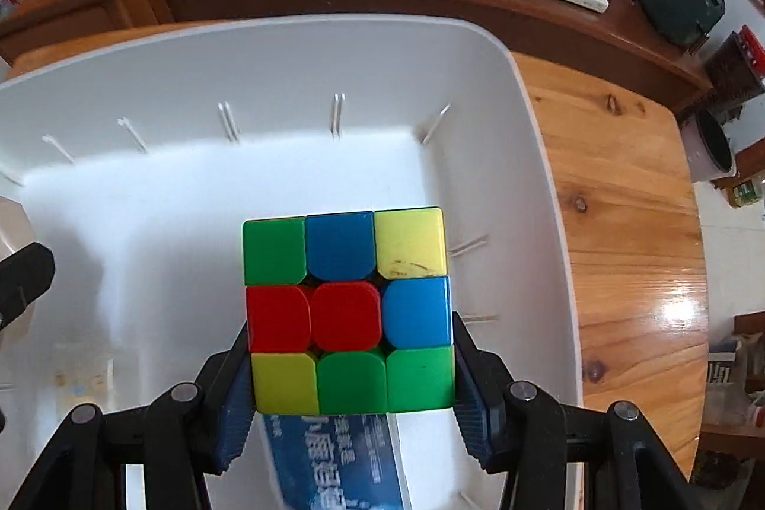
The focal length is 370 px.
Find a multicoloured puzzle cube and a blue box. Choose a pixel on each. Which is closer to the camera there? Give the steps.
Multicoloured puzzle cube: at (348, 309), depth ≈ 8.9 cm
Blue box: at (345, 482), depth ≈ 13.0 cm
Depths: 8.9 < 13.0
Answer: multicoloured puzzle cube
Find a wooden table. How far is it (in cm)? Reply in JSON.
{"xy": [628, 222], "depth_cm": 21.8}
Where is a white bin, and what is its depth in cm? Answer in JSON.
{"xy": [547, 173], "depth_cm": 11.8}
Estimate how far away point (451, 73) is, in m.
0.16
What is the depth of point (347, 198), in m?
0.20
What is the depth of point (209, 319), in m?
0.17
